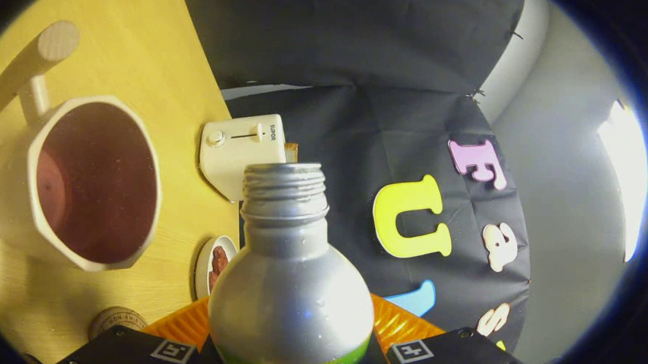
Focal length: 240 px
Pixel (192, 141) is at a depth of 15.9 inches.
The small white toaster near (243, 150) is at a depth of 16.1 inches.
Out of the bottle near (290, 303) and pixel (444, 242), closest to the camera is the bottle near (290, 303).
Of the wooden bench near (137, 47) and pixel (280, 302), nearest the camera position is pixel (280, 302).
As for pixel (224, 66) and pixel (189, 327), the farther away is pixel (224, 66).
The 3D distance between the small white toaster near (243, 150) and the bottle near (290, 303) comes to 15.1 inches.
Pixel (235, 162) has a depth from the camera of 16.0 inches.
The estimated depth of pixel (408, 199) from the camera is 31.4 inches.
